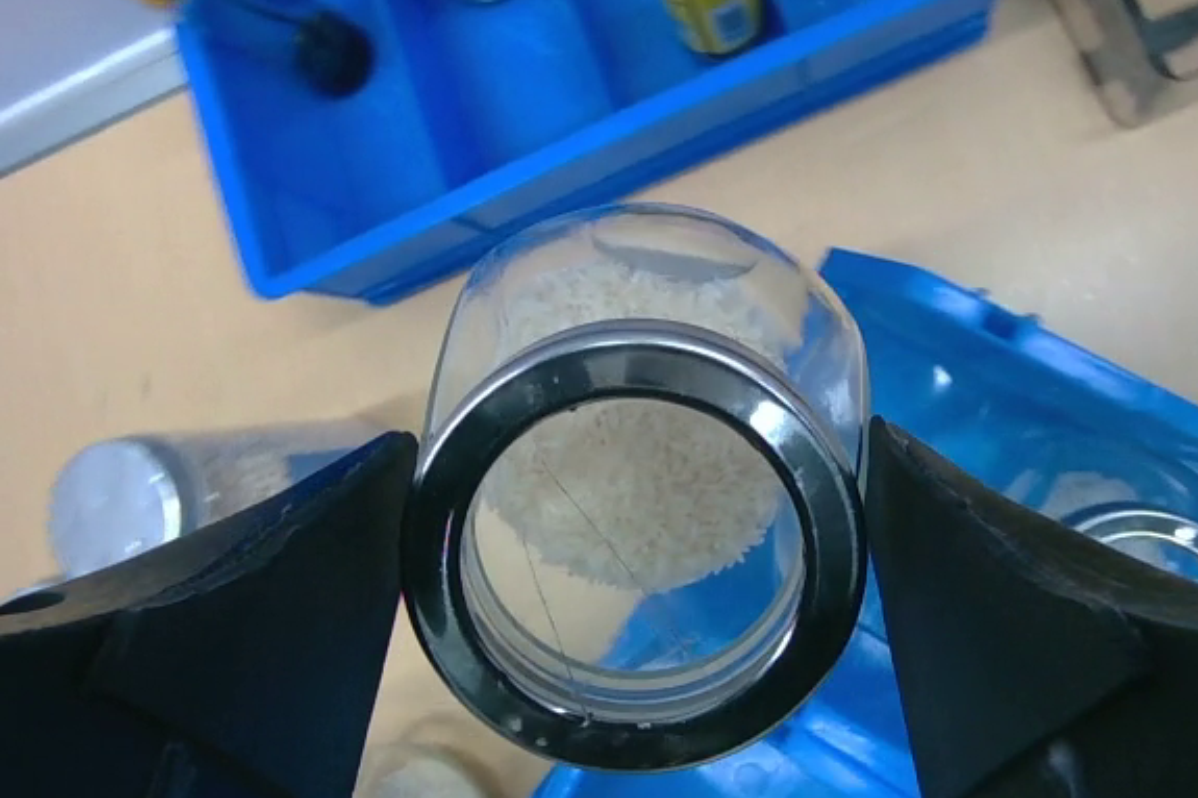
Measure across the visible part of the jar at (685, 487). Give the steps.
Actual size ≈ 6.2 cm
Edge pixels: (418, 484), (860, 490)
Apparent size = √((860 − 418)² + (490 − 484)²) = 442 px
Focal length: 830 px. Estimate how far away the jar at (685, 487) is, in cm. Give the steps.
Depth = focal length × actual size ÷ apparent size = 830 × 6.2 ÷ 442 = 11.6 cm
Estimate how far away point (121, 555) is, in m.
0.28
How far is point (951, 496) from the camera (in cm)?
10.4
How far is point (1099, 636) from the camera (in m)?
0.06
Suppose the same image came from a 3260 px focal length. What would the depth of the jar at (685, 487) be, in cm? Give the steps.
Depth = focal length × actual size ÷ apparent size = 3260 × 6.2 ÷ 442 = 45.7 cm
